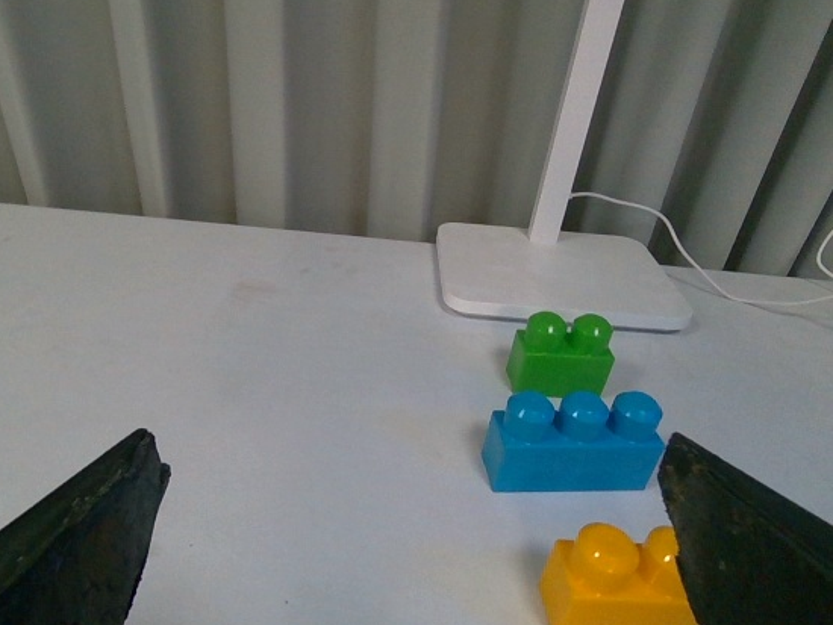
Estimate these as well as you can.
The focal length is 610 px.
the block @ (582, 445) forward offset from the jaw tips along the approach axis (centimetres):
17.8
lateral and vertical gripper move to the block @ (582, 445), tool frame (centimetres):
11.9 right, 14.9 down
